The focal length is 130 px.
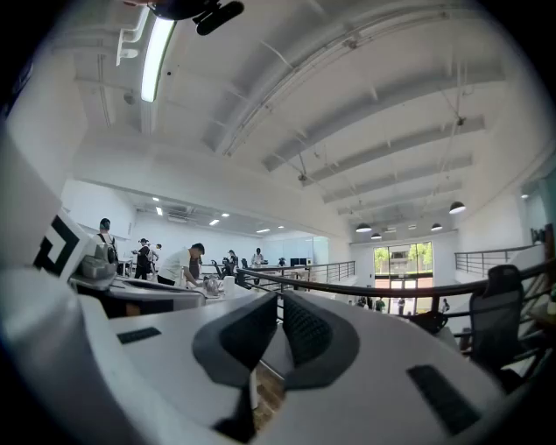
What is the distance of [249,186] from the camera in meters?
3.034

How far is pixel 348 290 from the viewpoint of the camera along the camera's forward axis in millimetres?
1057

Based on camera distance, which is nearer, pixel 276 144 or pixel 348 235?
pixel 276 144

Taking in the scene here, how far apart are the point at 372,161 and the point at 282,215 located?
9.058 feet

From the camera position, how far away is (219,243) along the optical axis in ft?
19.668

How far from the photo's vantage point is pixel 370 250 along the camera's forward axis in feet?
19.693

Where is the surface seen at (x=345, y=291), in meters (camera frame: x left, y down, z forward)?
(-0.631, 0.644, 1.071)

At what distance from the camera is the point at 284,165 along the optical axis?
3.210 m

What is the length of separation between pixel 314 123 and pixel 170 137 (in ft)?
9.233

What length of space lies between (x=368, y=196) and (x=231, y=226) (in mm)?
6040

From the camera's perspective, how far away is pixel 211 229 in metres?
5.939

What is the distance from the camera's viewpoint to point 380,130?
1990 mm

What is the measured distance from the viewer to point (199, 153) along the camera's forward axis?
2267mm

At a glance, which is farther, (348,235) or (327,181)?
(348,235)

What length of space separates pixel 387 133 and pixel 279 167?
8.803ft

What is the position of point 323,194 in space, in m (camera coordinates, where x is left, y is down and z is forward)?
(-1.820, -1.108, 5.057)

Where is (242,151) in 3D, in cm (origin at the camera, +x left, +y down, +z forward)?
(79.4, -161.9, 273.3)

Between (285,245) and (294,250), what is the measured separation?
1.600 feet

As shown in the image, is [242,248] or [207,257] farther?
[242,248]

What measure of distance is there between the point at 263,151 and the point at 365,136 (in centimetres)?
231.2

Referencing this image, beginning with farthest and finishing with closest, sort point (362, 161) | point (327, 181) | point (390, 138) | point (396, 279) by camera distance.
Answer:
point (396, 279) → point (327, 181) → point (362, 161) → point (390, 138)

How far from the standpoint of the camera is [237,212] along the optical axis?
272.7 cm

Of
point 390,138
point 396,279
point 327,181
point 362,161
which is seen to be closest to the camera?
point 390,138
